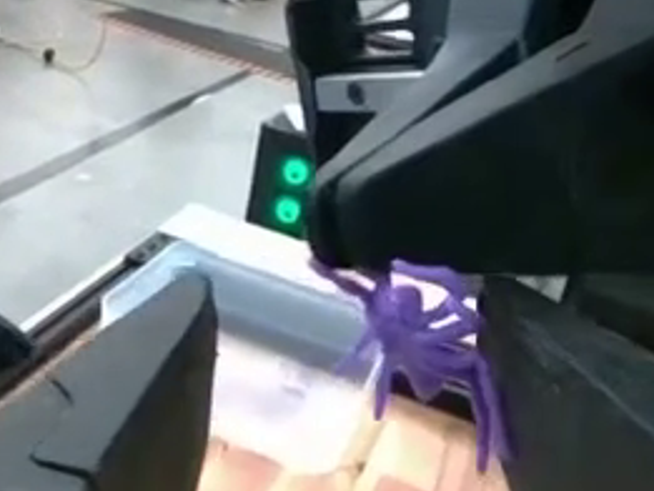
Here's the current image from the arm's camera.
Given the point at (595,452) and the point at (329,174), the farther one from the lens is the point at (329,174).
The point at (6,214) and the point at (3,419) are 2706 millimeters apart.
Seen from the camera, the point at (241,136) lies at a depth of 3573 millimeters.
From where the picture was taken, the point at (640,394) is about 75 millimeters away.
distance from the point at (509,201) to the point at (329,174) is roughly 25 millimeters
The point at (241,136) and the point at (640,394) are 3556 millimeters apart.
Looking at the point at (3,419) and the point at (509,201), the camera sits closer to the point at (3,419).
